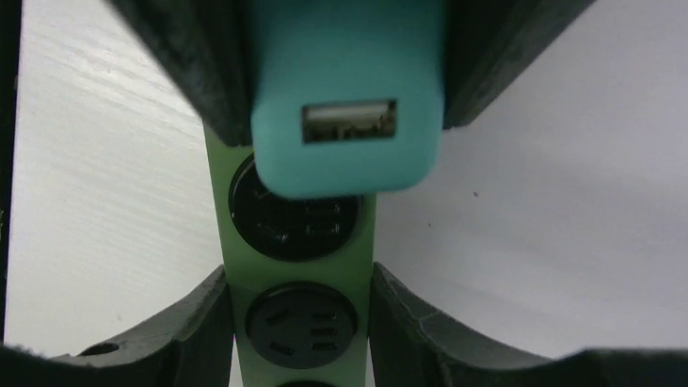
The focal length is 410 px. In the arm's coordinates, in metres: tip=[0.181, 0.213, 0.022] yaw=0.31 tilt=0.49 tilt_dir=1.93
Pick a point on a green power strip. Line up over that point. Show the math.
Green power strip: pixel (256, 273)
Going straight down, the gripper lands at: (301, 269)
Gap right in the image ~ -0.013 m
Gap up in the image ~ 0.012 m
Image right, in the arm's axes = (cos(yaw), sin(yaw)) = (cos(0.31), sin(0.31)) = (0.952, 0.305)
Image up, in the arm's axes = (-sin(yaw), cos(yaw)) = (-0.305, 0.952)
Move = gap right * image right + gap up * image up = -0.013 * (0.952, 0.305) + 0.012 * (-0.305, 0.952) = (-0.016, 0.007) m
Goal = tip + move = (0.181, 0.213) + (-0.016, 0.007) = (0.165, 0.220) m
Length of the move = sqrt((-0.016)**2 + 0.007**2) = 0.017 m
Lined up already (within 0.02 m)? 0.017 < 0.02, so yes
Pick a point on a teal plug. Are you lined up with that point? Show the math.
Teal plug: pixel (347, 104)
Going straight down, the gripper lands at: (301, 269)
Gap right in the image ~ 0.009 m
Gap up in the image ~ 0.067 m
Image right, in the arm's axes = (cos(yaw), sin(yaw)) = (cos(0.31), sin(0.31)) = (0.952, 0.305)
Image up, in the arm's axes = (-sin(yaw), cos(yaw)) = (-0.305, 0.952)
Move = gap right * image right + gap up * image up = 0.009 * (0.952, 0.305) + 0.067 * (-0.305, 0.952) = (-0.012, 0.067) m
Goal = tip + move = (0.181, 0.213) + (-0.012, 0.067) = (0.169, 0.280) m
Length of the move = sqrt((-0.012)**2 + 0.067**2) = 0.068 m
Lined up (within 0.02 m)? 0.068 >= 0.02, so no
